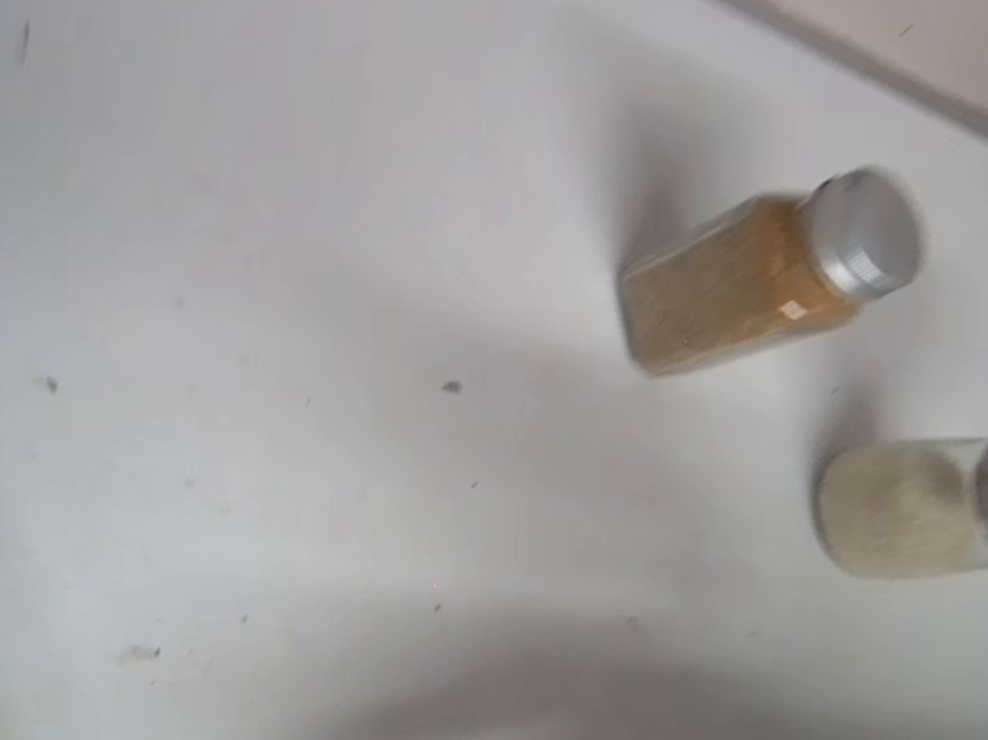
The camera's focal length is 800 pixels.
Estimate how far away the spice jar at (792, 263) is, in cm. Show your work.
True size ≈ 11.8 cm
Opposite edges: (622, 311), (918, 228)
Size in the image = √((918 − 622)² + (311 − 228)²) = 307 px
Depth = focal length × true size ÷ size in the image = 800 × 11.8 ÷ 307 = 30.7 cm
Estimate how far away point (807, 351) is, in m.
0.419
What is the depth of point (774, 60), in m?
0.453
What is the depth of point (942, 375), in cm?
46.6
